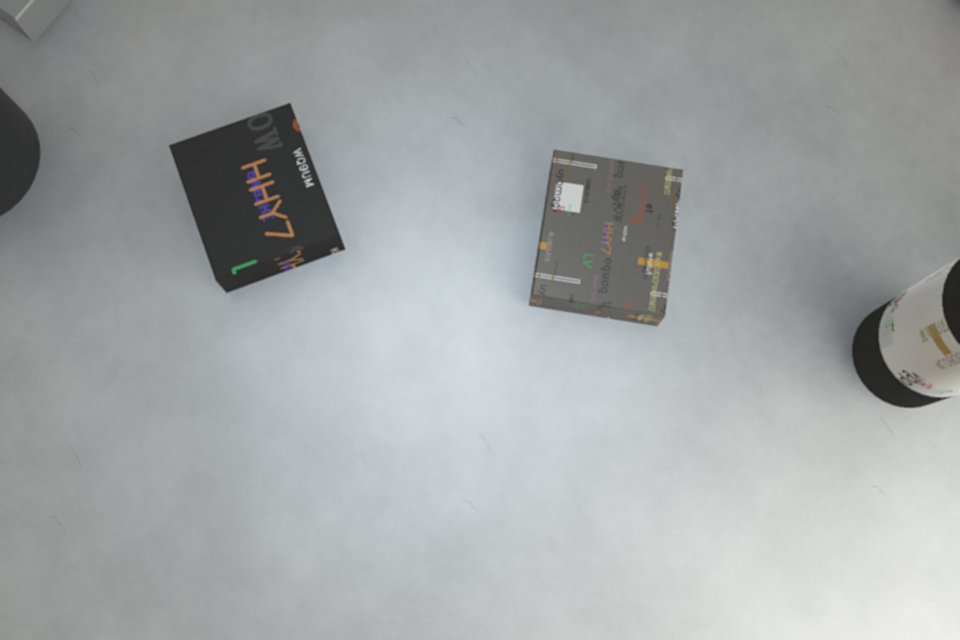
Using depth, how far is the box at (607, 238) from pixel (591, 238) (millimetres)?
9
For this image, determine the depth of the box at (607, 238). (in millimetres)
579
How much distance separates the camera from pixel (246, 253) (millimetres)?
572
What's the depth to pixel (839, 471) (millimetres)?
578
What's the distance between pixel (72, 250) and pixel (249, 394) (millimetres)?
133
